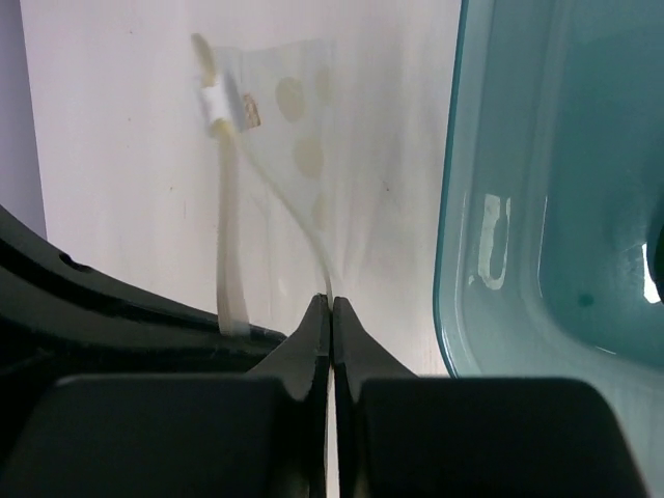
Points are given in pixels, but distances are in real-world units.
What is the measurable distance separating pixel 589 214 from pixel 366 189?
0.467ft

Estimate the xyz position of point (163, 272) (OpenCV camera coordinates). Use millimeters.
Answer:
(-190, 21, 446)

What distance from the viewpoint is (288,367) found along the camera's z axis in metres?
0.083

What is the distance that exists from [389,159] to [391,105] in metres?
0.037

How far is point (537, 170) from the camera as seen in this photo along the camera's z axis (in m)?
0.235

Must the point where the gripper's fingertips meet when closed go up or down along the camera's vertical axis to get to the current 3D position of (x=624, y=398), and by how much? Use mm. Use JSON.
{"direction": "down", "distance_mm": 61}

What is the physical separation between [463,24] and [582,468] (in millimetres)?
277

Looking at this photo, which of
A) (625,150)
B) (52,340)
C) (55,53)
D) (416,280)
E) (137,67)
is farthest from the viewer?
(55,53)

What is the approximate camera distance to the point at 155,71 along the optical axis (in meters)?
0.422

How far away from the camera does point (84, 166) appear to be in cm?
52.1

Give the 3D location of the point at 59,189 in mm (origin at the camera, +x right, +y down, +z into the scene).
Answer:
(-389, -90, 566)

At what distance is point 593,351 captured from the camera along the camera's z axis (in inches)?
8.99

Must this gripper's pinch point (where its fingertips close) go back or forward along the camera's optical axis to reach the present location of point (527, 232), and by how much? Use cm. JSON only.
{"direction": "forward", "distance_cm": 9.2}

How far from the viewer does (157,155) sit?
434 millimetres

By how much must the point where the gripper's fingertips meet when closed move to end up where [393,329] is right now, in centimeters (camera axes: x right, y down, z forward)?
(4.4, 3.6, 14.9)

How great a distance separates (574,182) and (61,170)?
61.6cm

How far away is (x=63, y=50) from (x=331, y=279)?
494 millimetres

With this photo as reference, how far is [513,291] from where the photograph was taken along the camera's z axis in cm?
24.9

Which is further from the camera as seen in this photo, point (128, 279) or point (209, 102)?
point (128, 279)

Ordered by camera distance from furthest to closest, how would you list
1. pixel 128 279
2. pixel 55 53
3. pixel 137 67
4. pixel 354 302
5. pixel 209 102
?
1. pixel 55 53
2. pixel 128 279
3. pixel 137 67
4. pixel 209 102
5. pixel 354 302

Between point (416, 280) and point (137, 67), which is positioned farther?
point (137, 67)

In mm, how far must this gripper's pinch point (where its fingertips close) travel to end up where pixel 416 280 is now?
147

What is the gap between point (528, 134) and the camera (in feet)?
0.772

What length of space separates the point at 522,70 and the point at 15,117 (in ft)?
2.325

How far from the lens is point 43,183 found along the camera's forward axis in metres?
0.594

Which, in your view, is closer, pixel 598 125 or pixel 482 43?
pixel 598 125

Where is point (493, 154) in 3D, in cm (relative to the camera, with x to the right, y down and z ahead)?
(9.6, -6.1, 24.7)
